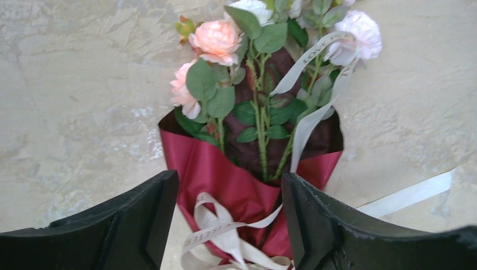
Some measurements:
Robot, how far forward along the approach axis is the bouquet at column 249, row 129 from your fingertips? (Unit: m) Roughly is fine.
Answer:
0.14 m forward.
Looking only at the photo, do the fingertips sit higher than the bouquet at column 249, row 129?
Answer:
No.
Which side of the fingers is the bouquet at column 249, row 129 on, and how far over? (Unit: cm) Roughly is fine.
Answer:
Estimate: 2 cm right.
